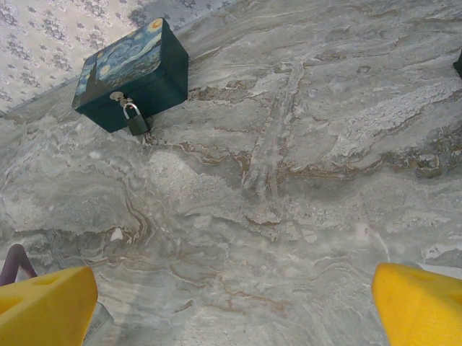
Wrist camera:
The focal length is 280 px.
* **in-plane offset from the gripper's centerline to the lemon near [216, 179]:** not in this picture
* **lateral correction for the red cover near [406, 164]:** not in the image
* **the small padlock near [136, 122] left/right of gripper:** left
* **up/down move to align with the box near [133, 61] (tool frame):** up by 4.4 centimeters
